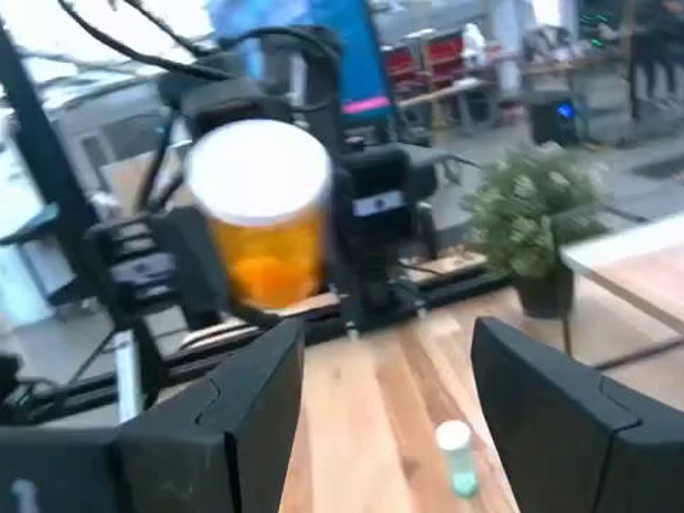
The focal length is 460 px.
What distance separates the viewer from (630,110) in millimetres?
4657

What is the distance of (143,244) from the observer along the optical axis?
0.264m

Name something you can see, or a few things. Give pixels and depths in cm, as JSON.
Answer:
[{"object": "green bottle", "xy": [456, 459], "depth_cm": 37.3}]

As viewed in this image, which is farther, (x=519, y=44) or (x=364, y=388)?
(x=519, y=44)

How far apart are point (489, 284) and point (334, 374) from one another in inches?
11.00

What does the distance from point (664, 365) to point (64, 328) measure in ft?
12.940

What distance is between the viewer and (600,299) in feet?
1.971

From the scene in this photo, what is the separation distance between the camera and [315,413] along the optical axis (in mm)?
546

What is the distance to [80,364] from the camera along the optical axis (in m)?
2.859

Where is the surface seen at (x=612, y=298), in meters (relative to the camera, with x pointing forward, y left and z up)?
(0.597, -0.353, -0.055)

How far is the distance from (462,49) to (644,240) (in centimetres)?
517.8

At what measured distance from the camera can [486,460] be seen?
0.414 m

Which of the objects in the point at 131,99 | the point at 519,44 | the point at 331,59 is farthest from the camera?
the point at 519,44

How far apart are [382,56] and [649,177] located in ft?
10.956

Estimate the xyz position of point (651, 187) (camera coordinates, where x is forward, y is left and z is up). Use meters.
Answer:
(3.158, -2.146, 0.478)

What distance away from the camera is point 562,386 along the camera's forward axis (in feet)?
0.233

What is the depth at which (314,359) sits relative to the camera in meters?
0.663

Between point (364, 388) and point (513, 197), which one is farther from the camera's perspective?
point (364, 388)
